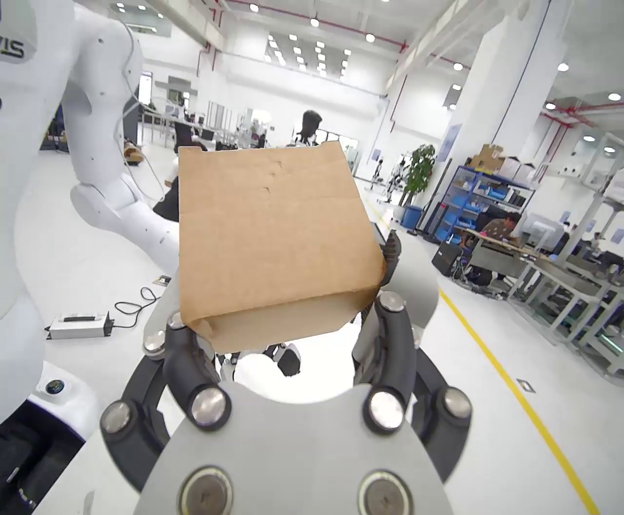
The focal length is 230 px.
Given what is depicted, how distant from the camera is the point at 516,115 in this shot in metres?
4.130

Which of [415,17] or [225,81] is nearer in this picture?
[415,17]

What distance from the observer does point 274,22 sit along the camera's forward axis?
21.299 feet

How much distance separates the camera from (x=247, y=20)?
22.244ft

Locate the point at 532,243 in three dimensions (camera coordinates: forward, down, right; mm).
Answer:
(3182, -94, 3466)

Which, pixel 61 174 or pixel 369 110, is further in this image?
pixel 369 110

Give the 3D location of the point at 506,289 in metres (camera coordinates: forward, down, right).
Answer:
(3.541, 0.645, 3.366)

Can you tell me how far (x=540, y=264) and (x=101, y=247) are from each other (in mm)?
5093

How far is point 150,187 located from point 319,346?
11.797ft

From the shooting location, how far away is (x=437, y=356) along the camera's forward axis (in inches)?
69.66

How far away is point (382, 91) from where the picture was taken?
6936 millimetres

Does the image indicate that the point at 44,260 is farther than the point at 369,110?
No

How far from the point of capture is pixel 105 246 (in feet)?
6.266

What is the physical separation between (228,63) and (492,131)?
7677 mm

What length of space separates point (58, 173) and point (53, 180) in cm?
33.2

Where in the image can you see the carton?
(269, 230)

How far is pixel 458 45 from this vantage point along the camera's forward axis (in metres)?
5.336

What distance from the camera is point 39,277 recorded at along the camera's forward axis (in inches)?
56.66
